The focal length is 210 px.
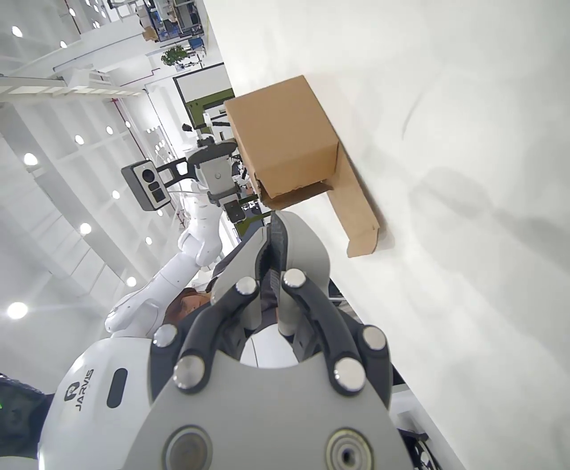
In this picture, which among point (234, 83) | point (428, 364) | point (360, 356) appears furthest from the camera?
point (234, 83)

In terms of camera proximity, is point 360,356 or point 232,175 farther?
point 232,175

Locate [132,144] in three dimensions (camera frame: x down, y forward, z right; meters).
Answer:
(-2.559, 6.627, -4.637)

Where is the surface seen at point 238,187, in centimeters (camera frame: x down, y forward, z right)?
(-5.7, 32.0, -5.9)

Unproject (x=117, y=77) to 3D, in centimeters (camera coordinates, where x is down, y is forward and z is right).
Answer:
(-410.8, 556.4, -443.2)

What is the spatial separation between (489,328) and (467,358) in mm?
44

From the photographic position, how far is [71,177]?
4439 mm

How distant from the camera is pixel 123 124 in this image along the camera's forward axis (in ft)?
20.917

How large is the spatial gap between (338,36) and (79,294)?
6121 millimetres

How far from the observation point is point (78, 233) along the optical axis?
466.2 centimetres

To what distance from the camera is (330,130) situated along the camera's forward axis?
18.5cm

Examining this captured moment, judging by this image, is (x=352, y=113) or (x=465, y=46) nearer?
(x=465, y=46)

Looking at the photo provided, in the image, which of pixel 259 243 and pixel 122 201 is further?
pixel 122 201

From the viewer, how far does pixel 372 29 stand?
10.4cm

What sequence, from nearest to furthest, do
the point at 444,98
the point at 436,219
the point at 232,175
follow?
1. the point at 444,98
2. the point at 436,219
3. the point at 232,175

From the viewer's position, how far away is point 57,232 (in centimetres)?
413.8

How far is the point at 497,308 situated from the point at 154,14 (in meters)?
6.221

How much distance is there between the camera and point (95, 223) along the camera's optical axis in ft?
15.906

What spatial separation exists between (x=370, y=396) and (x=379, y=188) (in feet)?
0.451

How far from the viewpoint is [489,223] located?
86 millimetres

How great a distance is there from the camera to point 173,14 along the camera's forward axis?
3905mm

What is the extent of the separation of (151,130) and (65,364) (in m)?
6.263

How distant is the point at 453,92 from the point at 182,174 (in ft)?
1.202
